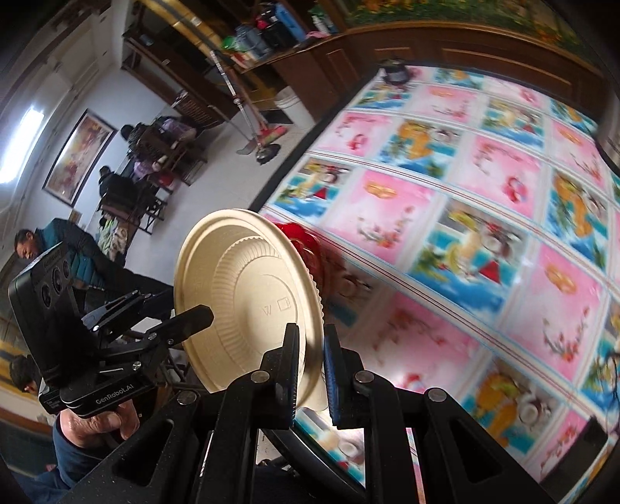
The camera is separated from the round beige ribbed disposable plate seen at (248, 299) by 18.9cm.
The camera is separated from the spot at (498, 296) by 20.3cm.
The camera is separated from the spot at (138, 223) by 321.6cm.
